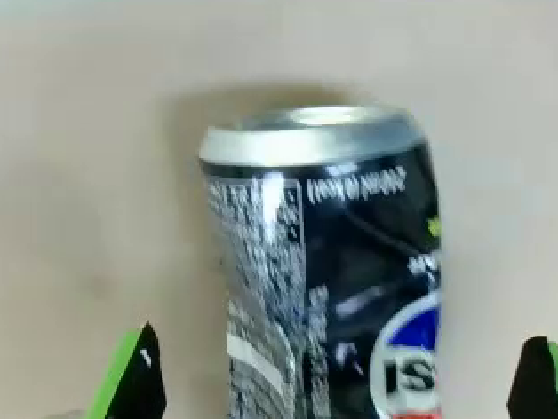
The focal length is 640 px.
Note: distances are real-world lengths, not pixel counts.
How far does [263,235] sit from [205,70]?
57 millimetres

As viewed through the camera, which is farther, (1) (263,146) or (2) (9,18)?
(2) (9,18)

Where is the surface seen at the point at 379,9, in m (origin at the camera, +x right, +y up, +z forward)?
(0.028, 0.055, 0.172)

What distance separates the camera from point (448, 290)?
19.4 cm

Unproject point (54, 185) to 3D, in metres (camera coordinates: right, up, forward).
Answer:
(-0.059, 0.006, 0.164)

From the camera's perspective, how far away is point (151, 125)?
0.166m

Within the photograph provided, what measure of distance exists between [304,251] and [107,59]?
2.94 inches

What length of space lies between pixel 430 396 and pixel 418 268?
0.036 m

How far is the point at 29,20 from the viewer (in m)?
0.153

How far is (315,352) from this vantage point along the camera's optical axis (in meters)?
0.138

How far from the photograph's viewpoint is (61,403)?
0.177 meters

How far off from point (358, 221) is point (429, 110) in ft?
0.214

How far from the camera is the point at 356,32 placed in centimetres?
17.2

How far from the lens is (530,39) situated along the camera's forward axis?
183 millimetres

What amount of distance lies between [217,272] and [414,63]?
0.081m

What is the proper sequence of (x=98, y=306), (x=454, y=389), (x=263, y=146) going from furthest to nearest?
(x=454, y=389) > (x=98, y=306) > (x=263, y=146)

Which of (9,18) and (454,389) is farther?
(454,389)

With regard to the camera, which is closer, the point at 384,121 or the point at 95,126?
the point at 384,121

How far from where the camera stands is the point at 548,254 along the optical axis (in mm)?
200

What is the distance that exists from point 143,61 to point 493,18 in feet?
0.335

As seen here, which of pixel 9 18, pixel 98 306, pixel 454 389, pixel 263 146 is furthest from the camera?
pixel 454 389

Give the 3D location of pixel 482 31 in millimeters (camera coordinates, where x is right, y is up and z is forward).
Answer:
(60, 53, 179)

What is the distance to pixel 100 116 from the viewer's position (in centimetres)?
16.3
